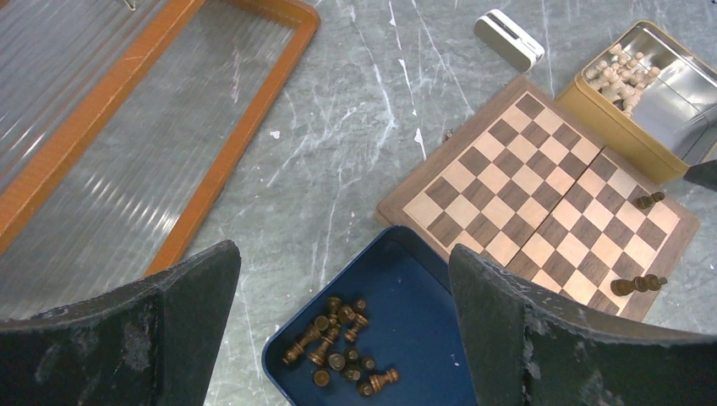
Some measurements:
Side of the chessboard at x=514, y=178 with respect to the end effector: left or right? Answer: Right.
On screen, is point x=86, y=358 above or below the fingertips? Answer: In the 2D image, point x=86, y=358 is below the fingertips.
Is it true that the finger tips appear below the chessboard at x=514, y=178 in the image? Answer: Yes.
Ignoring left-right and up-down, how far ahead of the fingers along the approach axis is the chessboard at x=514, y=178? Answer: About 219 millimeters along the axis.
